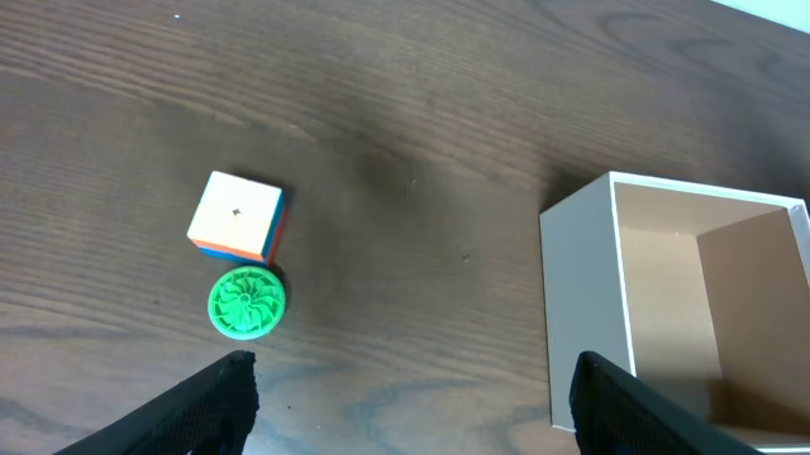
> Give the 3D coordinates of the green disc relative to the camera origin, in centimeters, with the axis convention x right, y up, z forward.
-11.4, -5.0, 28.7
